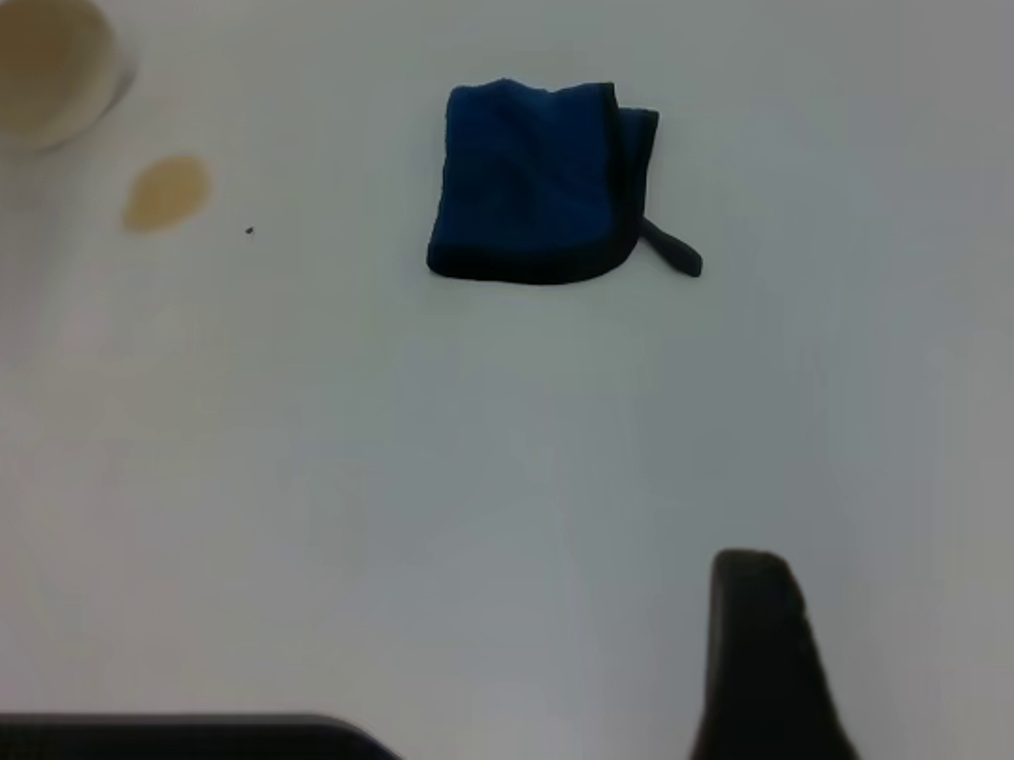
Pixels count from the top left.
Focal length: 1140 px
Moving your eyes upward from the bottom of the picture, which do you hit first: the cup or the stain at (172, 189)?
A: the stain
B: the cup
A
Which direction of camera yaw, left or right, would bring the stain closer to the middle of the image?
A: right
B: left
B
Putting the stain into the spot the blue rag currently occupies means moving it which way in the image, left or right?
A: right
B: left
A
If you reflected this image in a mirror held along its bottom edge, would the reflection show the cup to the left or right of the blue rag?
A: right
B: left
B
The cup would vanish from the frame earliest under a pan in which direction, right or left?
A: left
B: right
B
